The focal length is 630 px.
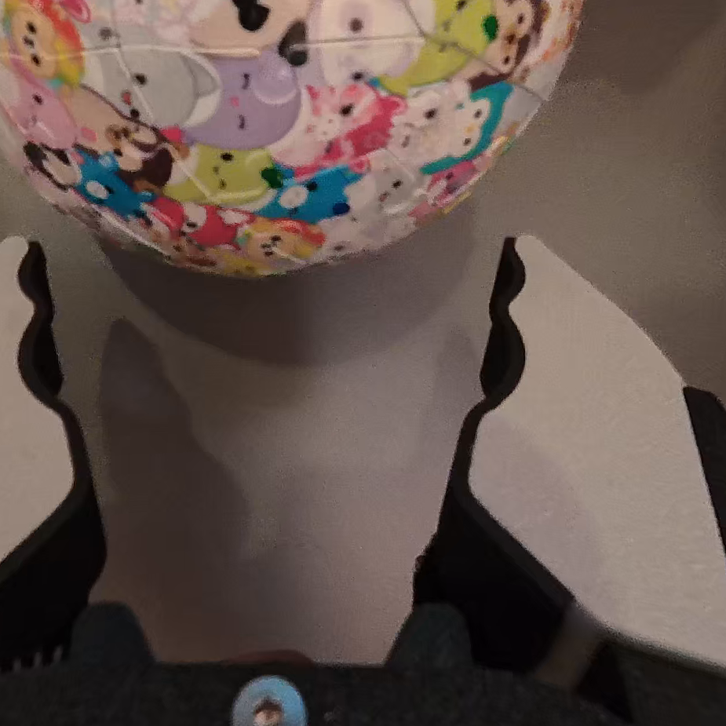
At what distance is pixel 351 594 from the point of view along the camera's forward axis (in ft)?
0.72

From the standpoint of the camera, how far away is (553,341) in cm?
9.9

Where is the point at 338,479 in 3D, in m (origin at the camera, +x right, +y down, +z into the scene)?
(-0.010, 0.036, 0.214)

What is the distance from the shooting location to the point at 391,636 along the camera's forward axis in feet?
0.74

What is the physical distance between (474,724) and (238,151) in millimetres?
71

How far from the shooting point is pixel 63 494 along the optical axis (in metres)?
0.07

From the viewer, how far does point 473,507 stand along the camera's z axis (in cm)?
7.5

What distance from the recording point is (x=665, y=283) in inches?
9.45

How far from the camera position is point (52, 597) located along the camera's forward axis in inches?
2.73

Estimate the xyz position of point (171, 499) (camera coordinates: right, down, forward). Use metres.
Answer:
(-0.062, 0.041, 0.200)

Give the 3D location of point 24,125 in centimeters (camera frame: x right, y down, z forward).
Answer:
(-5.4, -3.8, 8.9)

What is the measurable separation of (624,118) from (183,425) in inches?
7.32

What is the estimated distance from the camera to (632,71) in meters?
0.23

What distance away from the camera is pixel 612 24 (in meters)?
0.22
